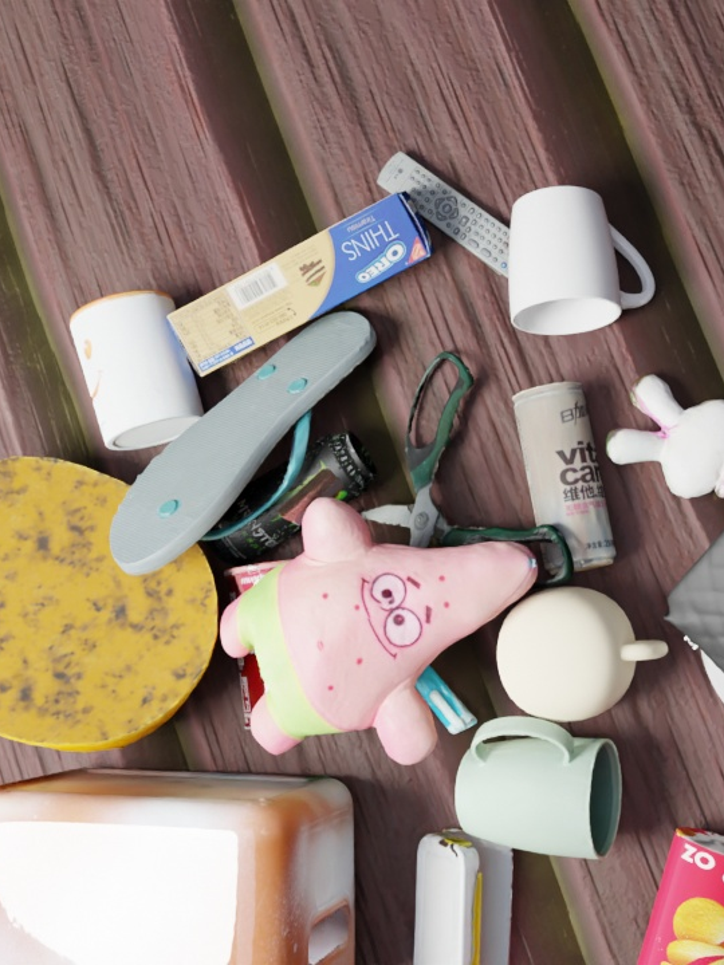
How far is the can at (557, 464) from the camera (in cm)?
90.6
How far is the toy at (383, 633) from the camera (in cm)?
84.9
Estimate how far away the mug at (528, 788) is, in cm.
87.1
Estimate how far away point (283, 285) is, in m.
0.925
